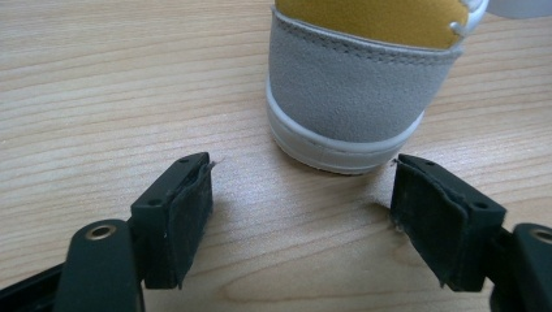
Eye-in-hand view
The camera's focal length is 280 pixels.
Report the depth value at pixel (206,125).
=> 0.126 m.
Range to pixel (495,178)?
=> 0.113 m.
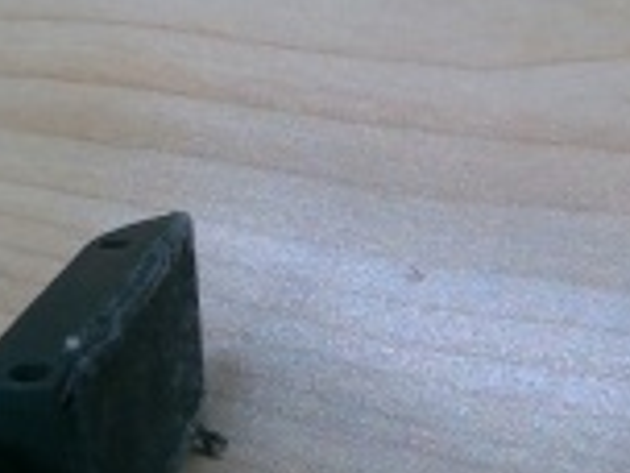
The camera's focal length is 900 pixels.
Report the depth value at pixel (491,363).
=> 0.107 m.
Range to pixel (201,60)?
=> 0.133 m.
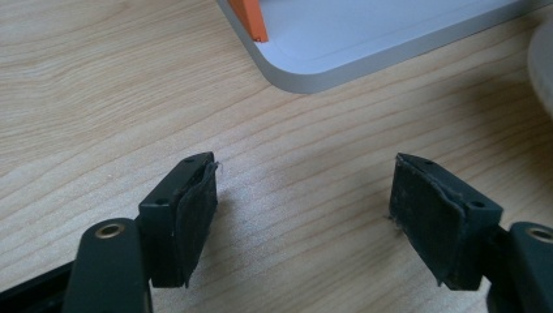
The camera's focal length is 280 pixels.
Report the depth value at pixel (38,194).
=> 0.110 m.
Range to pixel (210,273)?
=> 0.096 m.
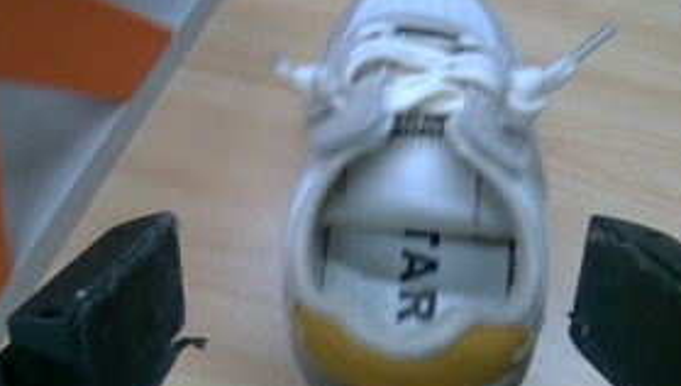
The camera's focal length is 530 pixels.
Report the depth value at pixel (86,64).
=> 0.168 m.
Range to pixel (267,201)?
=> 0.185 m.
